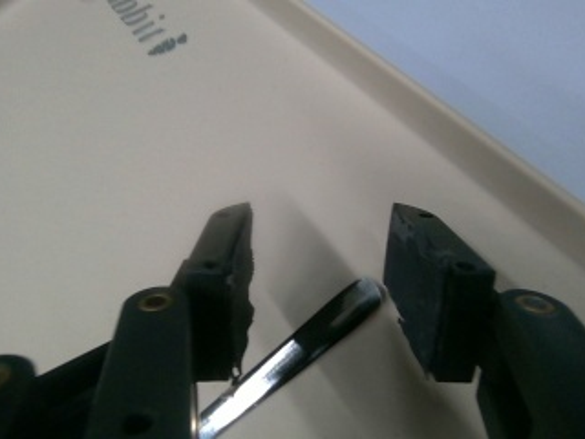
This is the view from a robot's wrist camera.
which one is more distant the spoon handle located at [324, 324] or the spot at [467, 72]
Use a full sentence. Between the spoon handle located at [324, 324] and the spot at [467, 72], the one lying at greater depth is the spot at [467, 72].
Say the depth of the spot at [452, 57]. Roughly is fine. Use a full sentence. The photo places the spot at [452, 57] at a depth of 14 centimetres.
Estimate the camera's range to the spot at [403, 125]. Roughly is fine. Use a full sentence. Looking through the camera, the spot at [403, 125] is about 13 centimetres away.
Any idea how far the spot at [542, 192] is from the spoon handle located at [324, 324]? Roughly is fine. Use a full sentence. From the spot at [542, 192] to the spoon handle located at [324, 324] it is 7 centimetres.
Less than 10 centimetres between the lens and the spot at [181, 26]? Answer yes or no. no
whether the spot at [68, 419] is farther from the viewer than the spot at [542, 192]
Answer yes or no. no
